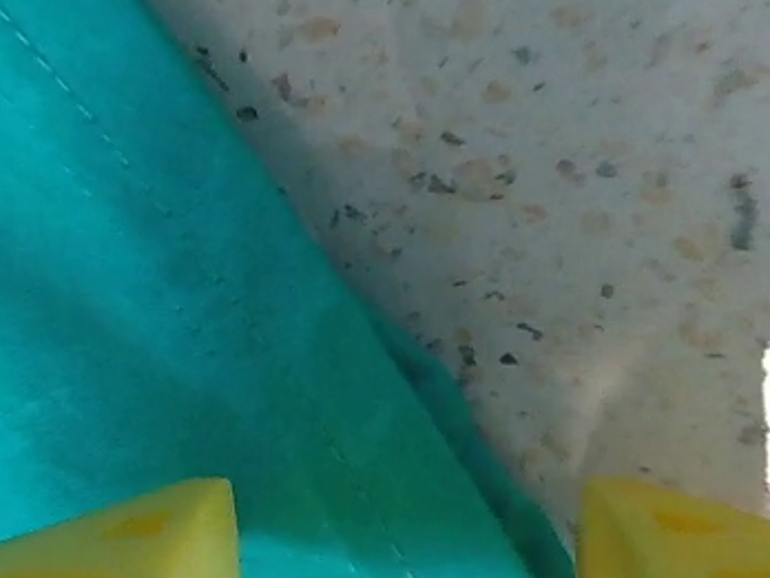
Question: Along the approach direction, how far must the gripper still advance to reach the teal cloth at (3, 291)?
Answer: About 1.3 centimeters along the axis.

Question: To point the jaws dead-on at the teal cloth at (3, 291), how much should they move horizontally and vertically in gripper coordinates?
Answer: It's 4.5 centimeters left and 2.0 centimeters up.

